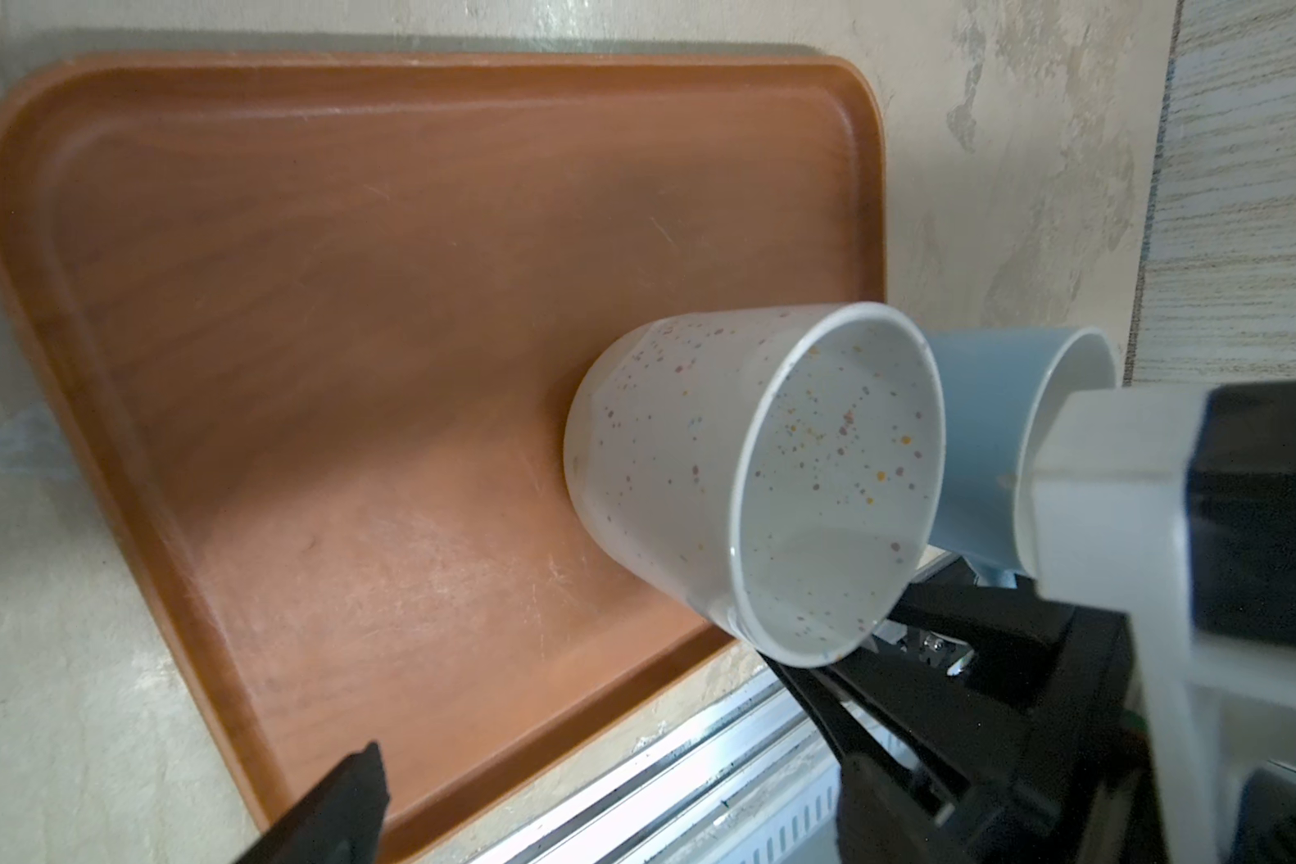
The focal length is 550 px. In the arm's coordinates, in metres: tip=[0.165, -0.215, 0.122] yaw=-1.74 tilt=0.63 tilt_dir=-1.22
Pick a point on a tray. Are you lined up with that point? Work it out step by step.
Tray: pixel (319, 264)
Going straight down, the gripper lands at: (426, 589)
Offset right in the image ≈ -0.024 m
Offset up in the image ≈ 0.094 m
Image right, in the arm's axes = (cos(yaw), sin(yaw)) = (cos(-1.74), sin(-1.74)) = (-0.168, -0.986)
Image up, in the arm's axes = (-sin(yaw), cos(yaw)) = (0.986, -0.168)
Move = offset right × image right + offset up × image up = -0.024 × (-0.168, -0.986) + 0.094 × (0.986, -0.168) = (0.097, 0.008) m
New position = tip + move = (0.165, -0.215) + (0.097, 0.008) = (0.262, -0.207) m
Distance to move = √(0.097² + 0.008²) = 0.097 m
Lined up (within 0.02 m)? 0.097 ≥ 0.02, so no
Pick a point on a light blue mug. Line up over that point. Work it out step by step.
Light blue mug: pixel (1012, 373)
Going straight down, the gripper lands at: (426, 589)
Offset right in the image ≈ 0.167 m
Offset up in the image ≈ 0.066 m
Image right, in the arm's axes = (cos(yaw), sin(yaw)) = (cos(-1.74), sin(-1.74)) = (-0.168, -0.986)
Image up, in the arm's axes = (-sin(yaw), cos(yaw)) = (0.986, -0.168)
Move = offset right × image right + offset up × image up = 0.167 × (-0.168, -0.986) + 0.066 × (0.986, -0.168) = (0.037, -0.176) m
New position = tip + move = (0.165, -0.215) + (0.037, -0.176) = (0.202, -0.391) m
Distance to move = √(0.037² + (-0.176)²) = 0.180 m
Lined up before the move (within 0.02 m)? 0.180 ≥ 0.02, so no
